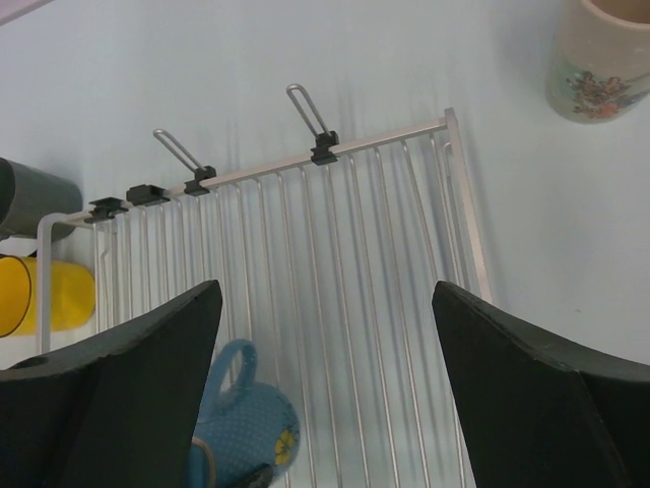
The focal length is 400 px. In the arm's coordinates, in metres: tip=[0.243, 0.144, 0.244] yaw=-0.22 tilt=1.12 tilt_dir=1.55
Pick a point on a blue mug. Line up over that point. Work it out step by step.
Blue mug: at (239, 432)
Going straight down, the gripper lands at: (424, 309)
Error right in the image ≈ -0.109 m
Error up in the image ≈ -0.086 m
Image right, in the arm's axes = (cos(yaw), sin(yaw)) = (cos(-0.22), sin(-0.22)) = (0.976, -0.218)
Image up, in the arm's axes = (-sin(yaw), cos(yaw)) = (0.218, 0.976)
Move = error right * image right + error up * image up = -0.109 * (0.976, -0.218) + (-0.086) * (0.218, 0.976) = (-0.125, -0.060) m
Target = tip + move = (0.243, 0.144) + (-0.125, -0.060) = (0.118, 0.084) m
Length of the move = sqrt((-0.125)^2 + (-0.060)^2) = 0.139 m
Lined up to begin with (within 0.02 m)? 0.139 >= 0.02, so no
